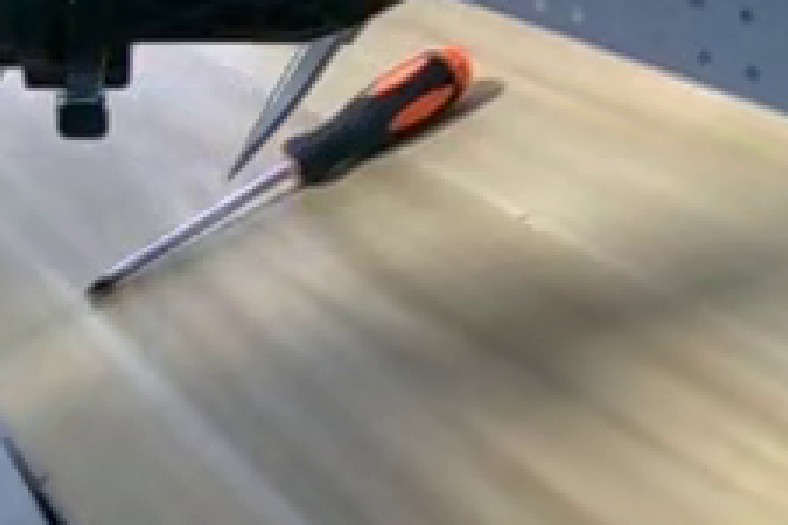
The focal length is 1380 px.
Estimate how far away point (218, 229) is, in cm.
55.9
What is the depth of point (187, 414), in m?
0.464
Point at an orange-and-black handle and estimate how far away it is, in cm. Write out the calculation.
Location: (418, 92)
Endpoints: (297, 174), (469, 59)
Apparent size = sqrt((469 - 297)^2 + (174 - 59)^2) = 207 px
True size: about 8.9 cm
Distance from the camera = focal length * true size / apparent size = 1380 * 8.9 / 207 = 59.3 cm
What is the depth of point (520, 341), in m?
0.439
